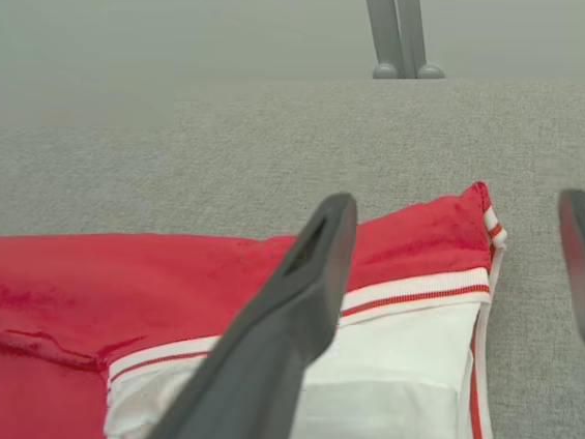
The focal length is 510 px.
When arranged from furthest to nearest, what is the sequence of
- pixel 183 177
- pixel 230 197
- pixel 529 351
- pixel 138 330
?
pixel 183 177, pixel 230 197, pixel 138 330, pixel 529 351

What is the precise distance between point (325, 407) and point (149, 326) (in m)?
0.110

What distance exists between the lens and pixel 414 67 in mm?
717

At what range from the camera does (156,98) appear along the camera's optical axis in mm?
488

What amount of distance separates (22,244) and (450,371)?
244mm

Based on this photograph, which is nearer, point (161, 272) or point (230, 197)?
point (161, 272)

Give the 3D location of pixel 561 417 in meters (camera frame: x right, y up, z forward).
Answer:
(0.101, -0.077, 0.184)

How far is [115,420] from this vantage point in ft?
0.713

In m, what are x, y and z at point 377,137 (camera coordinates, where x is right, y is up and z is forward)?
(0.058, 0.057, 0.355)

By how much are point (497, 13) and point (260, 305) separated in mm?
652

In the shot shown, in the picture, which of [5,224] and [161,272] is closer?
[161,272]

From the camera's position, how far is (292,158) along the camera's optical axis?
0.357 meters

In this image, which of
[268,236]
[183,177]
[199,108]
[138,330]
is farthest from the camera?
[199,108]

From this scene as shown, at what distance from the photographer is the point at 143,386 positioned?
22.6cm

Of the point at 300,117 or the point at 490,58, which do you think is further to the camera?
the point at 490,58

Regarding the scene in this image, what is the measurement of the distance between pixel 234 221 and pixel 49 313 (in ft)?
0.316

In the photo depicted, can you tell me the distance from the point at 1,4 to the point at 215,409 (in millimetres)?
1043

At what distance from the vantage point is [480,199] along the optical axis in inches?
8.71

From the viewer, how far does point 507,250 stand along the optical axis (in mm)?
246

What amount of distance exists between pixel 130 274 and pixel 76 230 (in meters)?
0.090

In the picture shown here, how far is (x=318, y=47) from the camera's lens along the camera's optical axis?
2.497 feet

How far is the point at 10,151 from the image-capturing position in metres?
0.465

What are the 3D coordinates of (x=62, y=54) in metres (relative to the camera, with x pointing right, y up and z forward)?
(-0.375, 0.280, 0.959)
